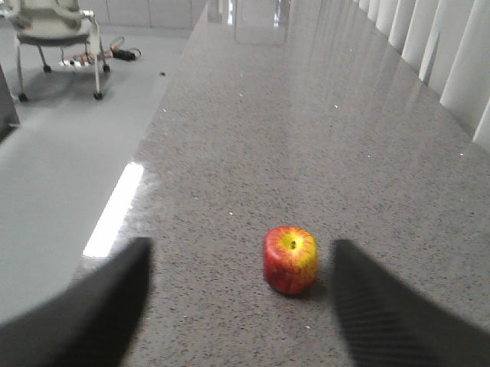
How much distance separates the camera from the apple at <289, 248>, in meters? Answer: 0.437 meters
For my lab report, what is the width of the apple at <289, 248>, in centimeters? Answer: 6.0 centimeters
